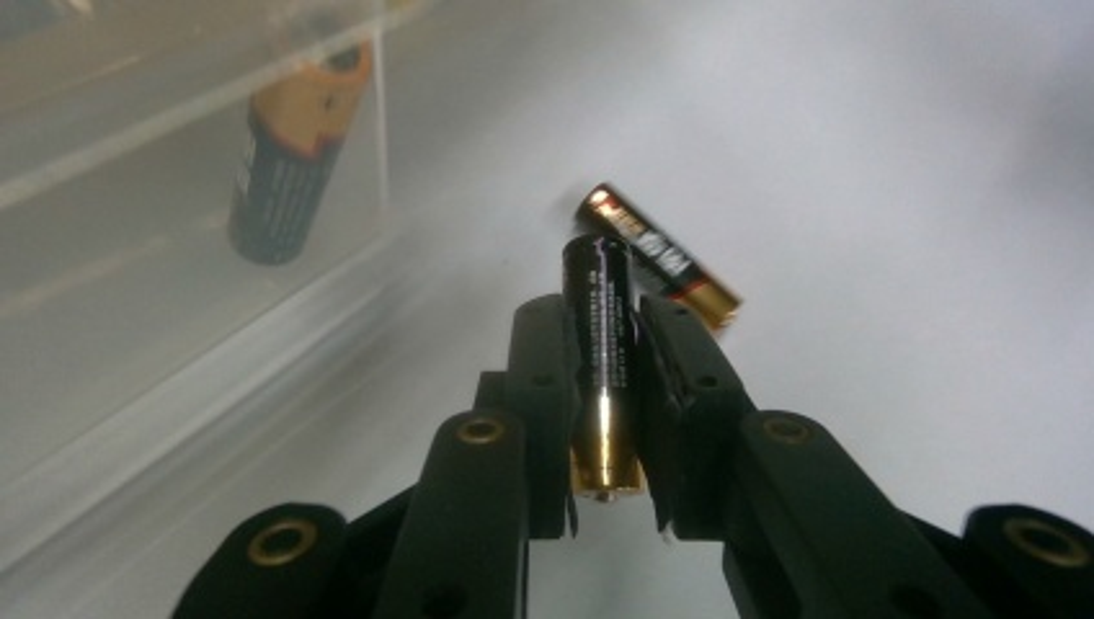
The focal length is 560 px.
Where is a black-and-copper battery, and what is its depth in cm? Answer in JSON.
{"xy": [610, 212], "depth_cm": 14.8}
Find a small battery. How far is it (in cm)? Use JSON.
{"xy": [594, 254], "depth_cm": 11.1}
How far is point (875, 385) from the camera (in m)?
0.16
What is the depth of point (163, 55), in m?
0.15
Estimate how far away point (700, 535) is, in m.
0.08
